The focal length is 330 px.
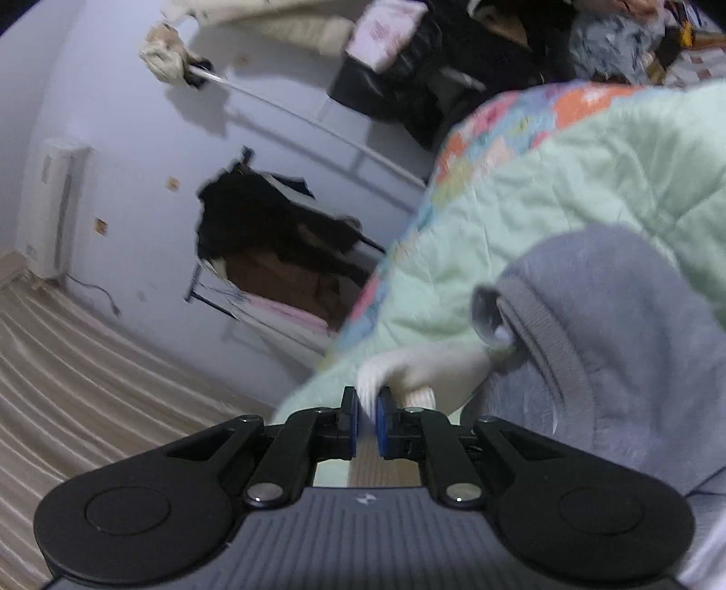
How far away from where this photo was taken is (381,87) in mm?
882

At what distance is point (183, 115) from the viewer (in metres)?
1.003

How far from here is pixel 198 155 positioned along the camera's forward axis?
1.084 m

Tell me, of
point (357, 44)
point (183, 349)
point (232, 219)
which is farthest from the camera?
point (183, 349)

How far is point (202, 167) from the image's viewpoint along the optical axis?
3.627ft

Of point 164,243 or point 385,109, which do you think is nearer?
point 385,109

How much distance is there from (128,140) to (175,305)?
0.774 meters

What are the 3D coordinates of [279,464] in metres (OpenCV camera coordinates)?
(-0.017, 0.033, 0.064)

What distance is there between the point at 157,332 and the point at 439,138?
1.492m

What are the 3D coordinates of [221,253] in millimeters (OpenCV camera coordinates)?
(-474, -177, 1067)

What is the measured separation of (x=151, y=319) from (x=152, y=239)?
0.404m

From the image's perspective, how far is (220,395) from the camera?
154.1 cm

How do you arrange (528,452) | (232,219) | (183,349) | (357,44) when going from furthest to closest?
(183,349) > (232,219) > (357,44) > (528,452)

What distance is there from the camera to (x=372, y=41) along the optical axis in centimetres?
79.4

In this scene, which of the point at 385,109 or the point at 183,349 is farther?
the point at 183,349

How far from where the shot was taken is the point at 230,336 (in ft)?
4.759

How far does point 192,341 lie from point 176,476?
5.297 ft

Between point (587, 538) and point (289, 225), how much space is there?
107.7 centimetres

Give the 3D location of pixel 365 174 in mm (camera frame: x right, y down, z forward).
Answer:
(12, -471, 1156)

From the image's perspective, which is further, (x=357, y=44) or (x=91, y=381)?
(x=91, y=381)

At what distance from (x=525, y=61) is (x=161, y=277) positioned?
1.652 meters

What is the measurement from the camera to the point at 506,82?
82.3cm

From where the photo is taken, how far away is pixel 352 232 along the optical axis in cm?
104.2
